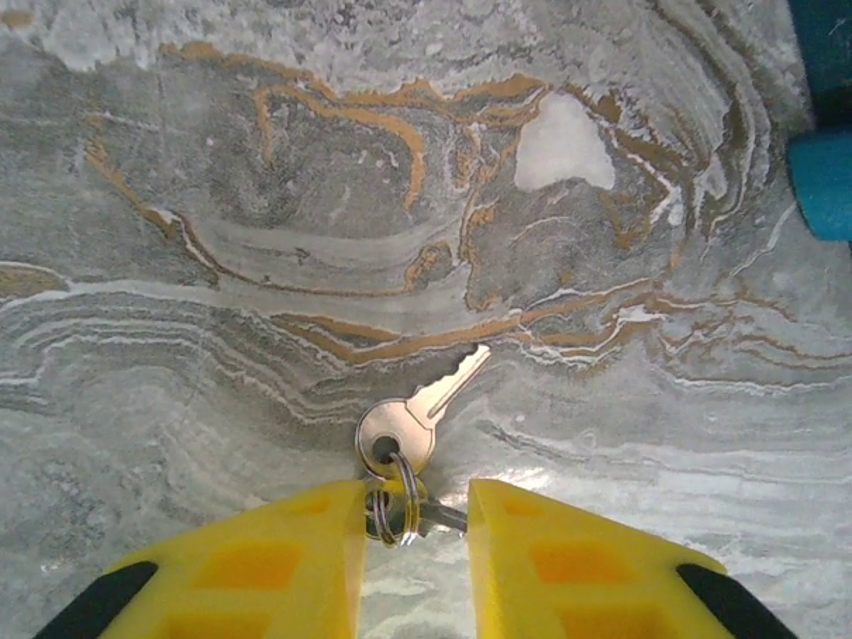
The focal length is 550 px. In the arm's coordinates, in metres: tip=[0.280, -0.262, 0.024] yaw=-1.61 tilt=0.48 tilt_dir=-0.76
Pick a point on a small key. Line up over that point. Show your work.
Small key: at (393, 424)
Spot straight below the gripper: (401, 491)
Gap right in the picture ~ -0.001 m
Gap up in the picture ~ 0.012 m
Picture right, in the arm's axes = (cos(yaw), sin(yaw)) = (cos(-1.61), sin(-1.61)) = (-0.039, -0.999)
Picture up, in the arm's axes = (-sin(yaw), cos(yaw)) = (0.999, -0.039)
Move = gap right * picture right + gap up * picture up = -0.001 * (-0.039, -0.999) + 0.012 * (0.999, -0.039) = (0.012, 0.001) m
New position = tip + move = (0.280, -0.262) + (0.012, 0.001) = (0.292, -0.261) m
Length of the move = sqrt(0.012**2 + 0.001**2) = 0.012 m
Lined up before the move (within 0.02 m)? 0.012 < 0.02, so yes
